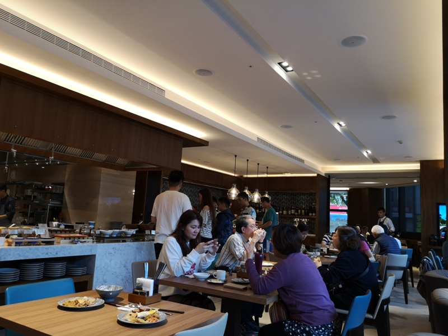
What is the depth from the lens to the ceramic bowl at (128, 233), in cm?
465.0
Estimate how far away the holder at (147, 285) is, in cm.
200.7
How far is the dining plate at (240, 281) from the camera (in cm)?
275.8
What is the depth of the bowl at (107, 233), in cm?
423.8
